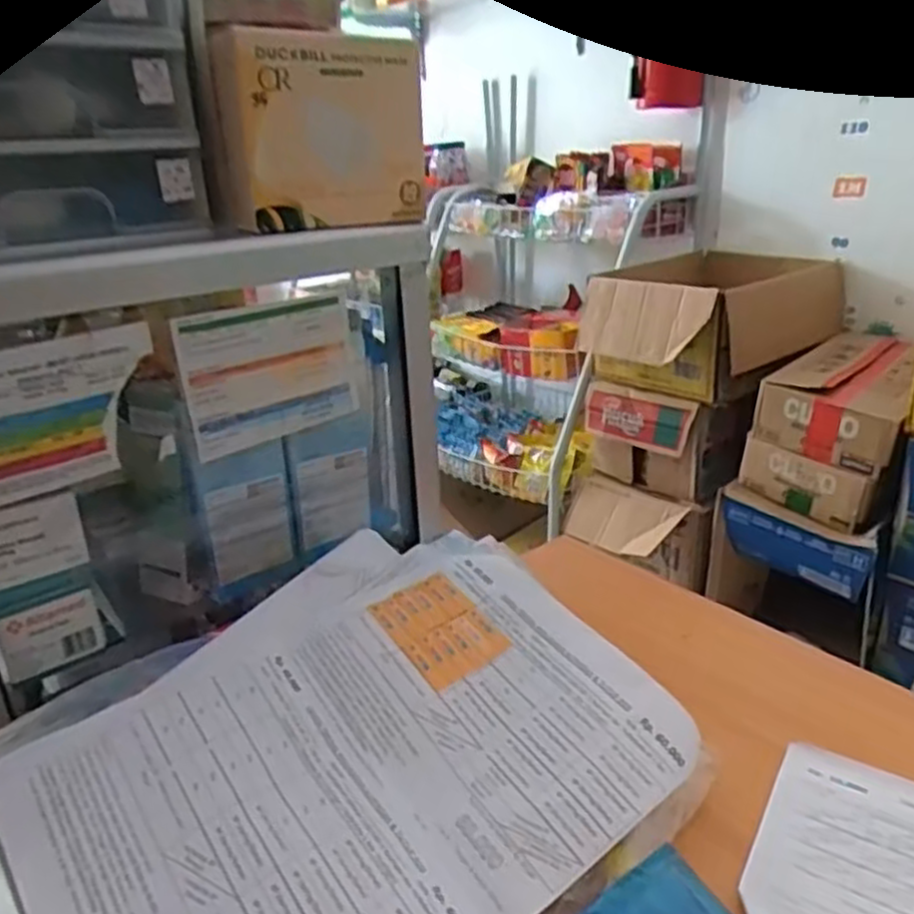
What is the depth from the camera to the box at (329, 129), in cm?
53.7
